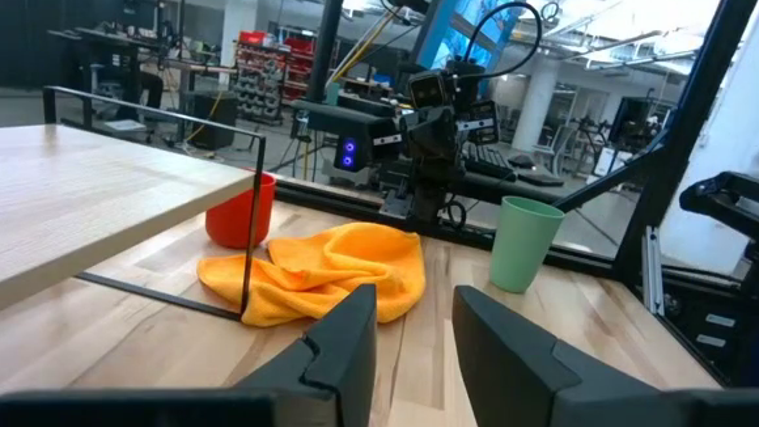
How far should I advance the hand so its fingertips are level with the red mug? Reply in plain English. The axial distance from the jaws to the red mug is 362 millimetres.
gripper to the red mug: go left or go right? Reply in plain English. The red mug is positioned to the gripper's left.
